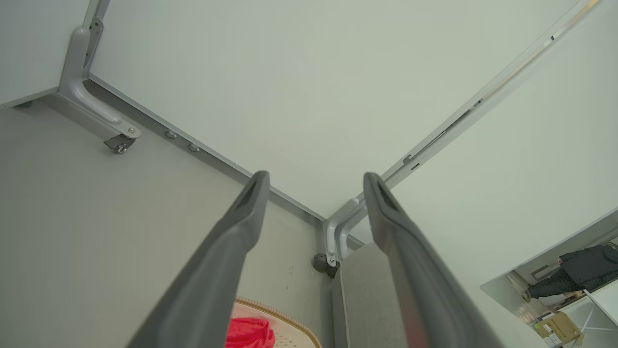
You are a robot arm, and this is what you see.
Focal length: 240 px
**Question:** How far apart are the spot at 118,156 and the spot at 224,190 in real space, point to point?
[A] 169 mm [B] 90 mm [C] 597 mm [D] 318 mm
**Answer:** [D] 318 mm

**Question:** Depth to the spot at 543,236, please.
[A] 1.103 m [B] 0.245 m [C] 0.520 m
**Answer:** [A] 1.103 m

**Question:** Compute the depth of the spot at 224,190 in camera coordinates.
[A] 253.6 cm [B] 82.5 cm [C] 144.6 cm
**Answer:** [B] 82.5 cm

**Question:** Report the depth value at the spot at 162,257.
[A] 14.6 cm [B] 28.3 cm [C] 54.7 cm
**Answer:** [C] 54.7 cm

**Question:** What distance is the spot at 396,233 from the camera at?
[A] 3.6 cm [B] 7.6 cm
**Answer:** [B] 7.6 cm

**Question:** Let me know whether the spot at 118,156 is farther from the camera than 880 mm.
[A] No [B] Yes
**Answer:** [A] No

